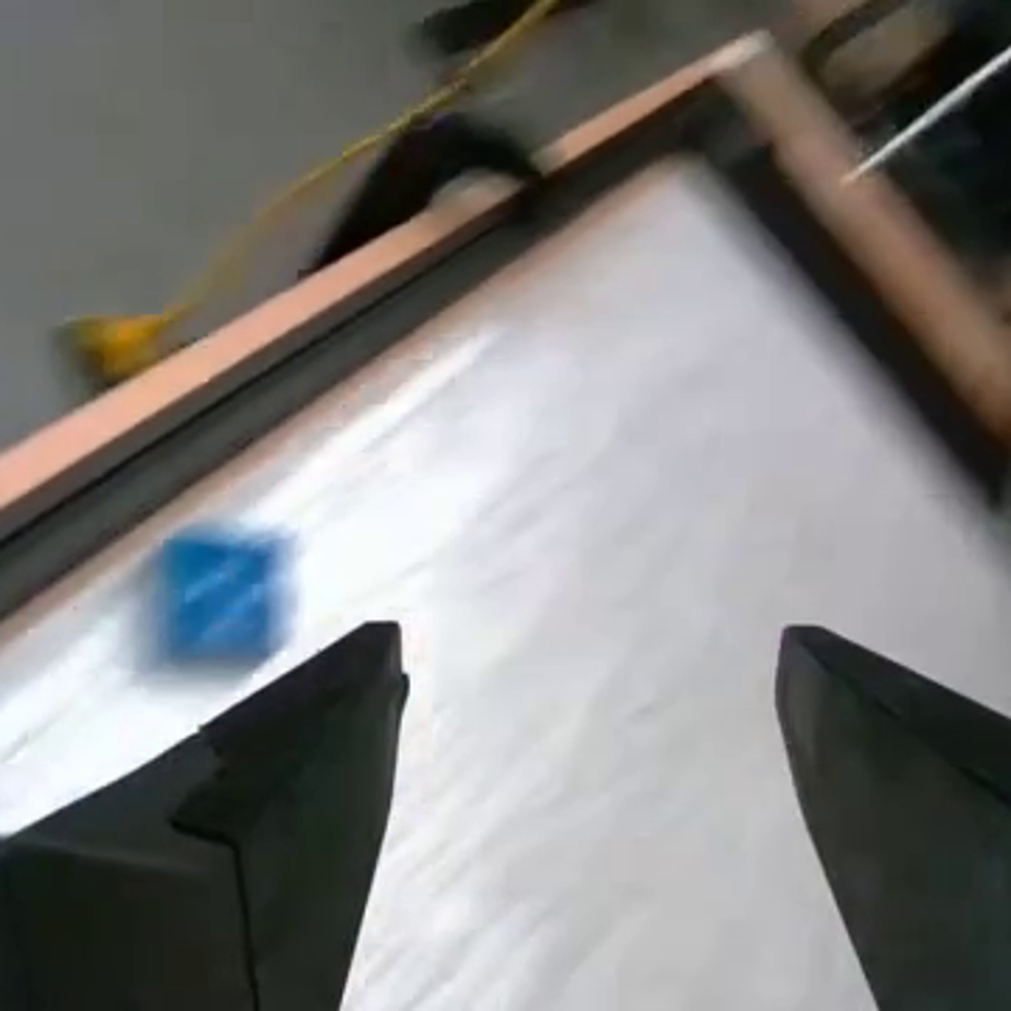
| the blue block at column 217, row 563 depth value (mm) | 254 |
| width of the blue block at column 217, row 563 (mm) | 33 |
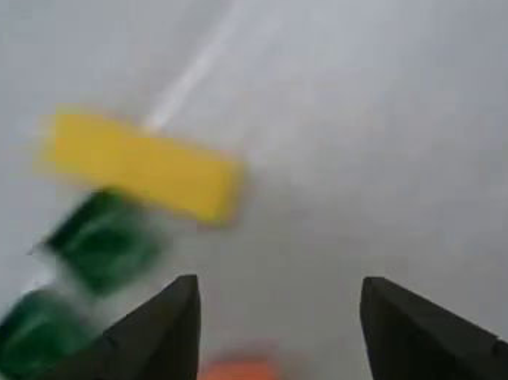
| the long yellow block at column 176, row 175 depth value (mm) | 183 |
| width of the green block at column 104, row 242 (mm) | 39 |
